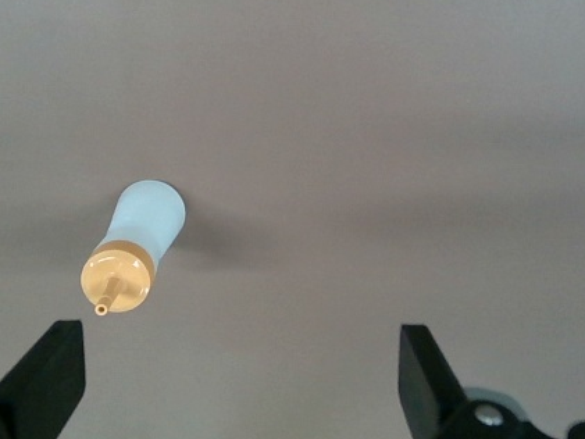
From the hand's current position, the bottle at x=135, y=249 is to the left.
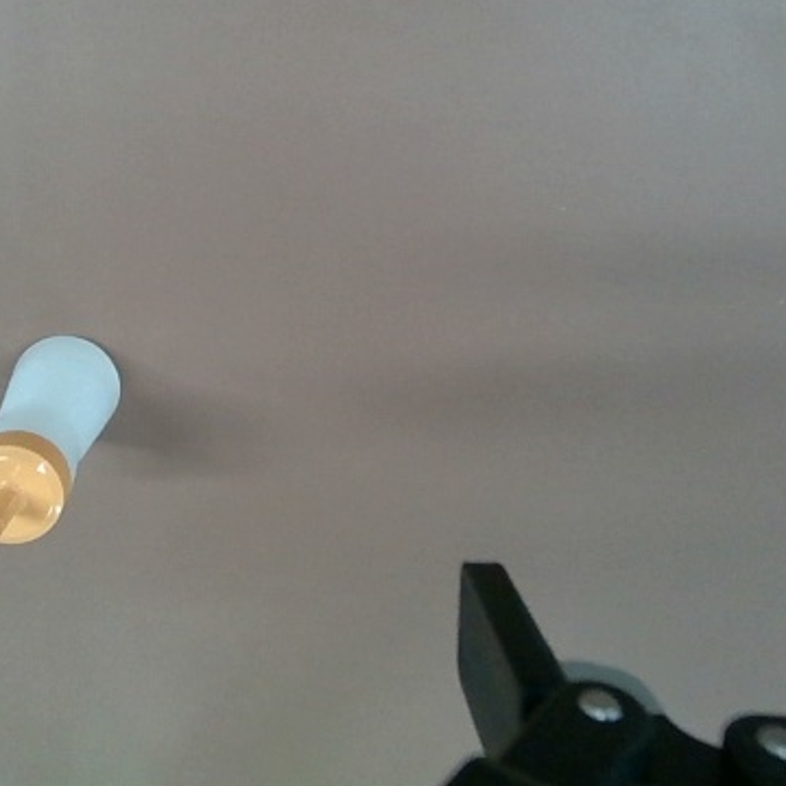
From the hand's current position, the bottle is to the left.
